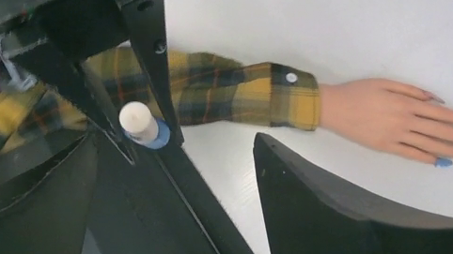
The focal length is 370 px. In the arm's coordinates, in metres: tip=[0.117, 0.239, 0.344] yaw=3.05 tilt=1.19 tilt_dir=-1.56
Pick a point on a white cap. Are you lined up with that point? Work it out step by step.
White cap: at (136, 119)
Spot straight below the gripper: (241, 187)
Gap right in the picture ≈ -0.022 m
Gap up in the picture ≈ 0.014 m
Picture right, in the arm's axes = (cos(yaw), sin(yaw)) = (cos(3.05), sin(3.05)) = (-0.996, 0.091)
Picture up, in the arm's axes = (-sin(yaw), cos(yaw)) = (-0.091, -0.996)
Move = gap right × picture right + gap up × picture up = -0.022 × (-0.996, 0.091) + 0.014 × (-0.091, -0.996) = (0.021, -0.016) m
Target = tip + move = (0.117, 0.239) + (0.021, -0.016) = (0.138, 0.223) m
Length of the move = √(0.021² + (-0.016)²) = 0.026 m
Lined up (within 0.02 m)? 0.026 ≥ 0.02, so no
